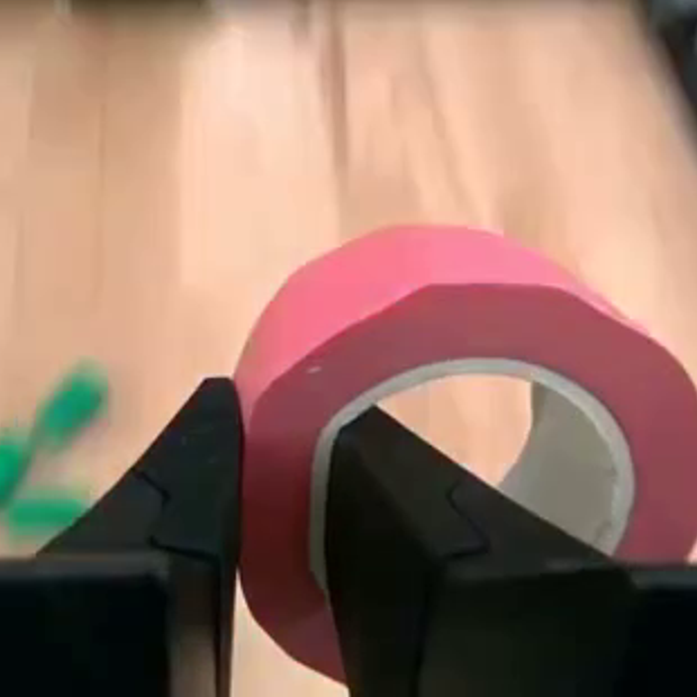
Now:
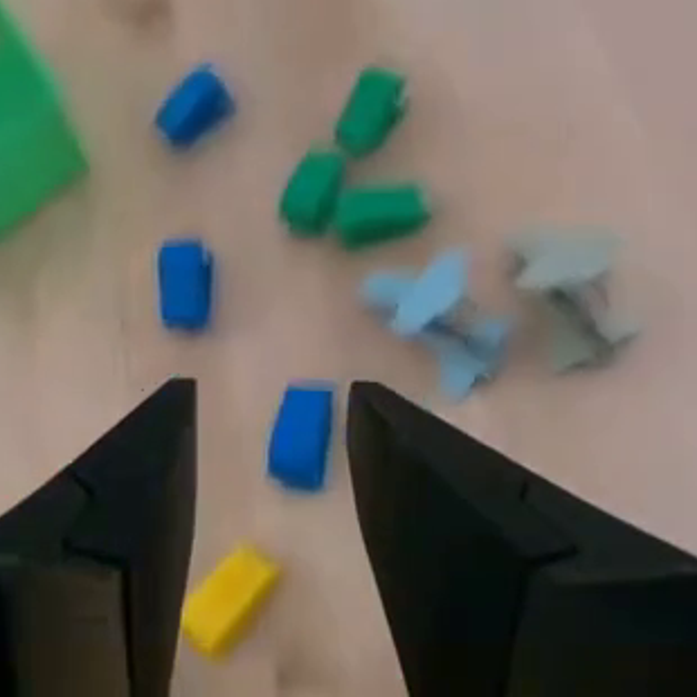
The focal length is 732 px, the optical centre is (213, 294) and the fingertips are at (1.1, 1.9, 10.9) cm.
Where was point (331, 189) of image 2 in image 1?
[12, 479]
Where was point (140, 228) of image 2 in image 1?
out of view
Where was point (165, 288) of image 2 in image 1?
out of view
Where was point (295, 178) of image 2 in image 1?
out of view
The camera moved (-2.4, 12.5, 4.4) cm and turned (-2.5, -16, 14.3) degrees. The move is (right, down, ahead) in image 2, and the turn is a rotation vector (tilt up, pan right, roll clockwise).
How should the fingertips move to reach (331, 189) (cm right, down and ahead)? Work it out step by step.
In image 1: (12, 479)
Lens distortion: small
Without the rotation = (12, 479) rotated by (2.5, 16, -14.3) degrees = (266, 458)
Shift in y = 458 - 189 = 269 px
Pixels from centre = 458 - 294 = 164 px
Depth = (focal length × move down - pixels from centre × move ahead) / shift = (732 × 12.5 - 164 × 4.4) / 269 = (9150 - 721.6) / 269 = 8428.4 / 269 = 31.3 cm
Right of the camera = (x - centre x) × depth / focal length = (331 - 213) × 31.3 / 732 = 5.0 cm
Down from the camera = (y - centre y) × depth / focal length = (189 - 294) × 31.3 / 732 = -4.5 cm
Offset = (right, down, depth) - fingertips = (5.0, -4.5, 31.3) - (1.1, 1.9, 10.9) = (3.9, -6.4, 20.4) cm
Between the fingers? no
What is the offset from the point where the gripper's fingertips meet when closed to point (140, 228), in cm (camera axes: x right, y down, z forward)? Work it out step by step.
In image 1: out of view, so can't triangulate
Estimated depth ≈ 35.2 cm
Right of the camera = (x - centre x) × depth / focal length = (140 - 213) × 35.2 / 732 = -3.5 cm
Down from the camera = (y - centre y) × depth / focal length = (228 - 294) × 35.2 / 732 = -3.2 cm
Offset = (right, down, depth) - fingertips = (-3.5, -3.2, 35.2) - (1.1, 1.9, 10.9) = (-4.6, -5.1, 24.3) cm
Between the fingers? no
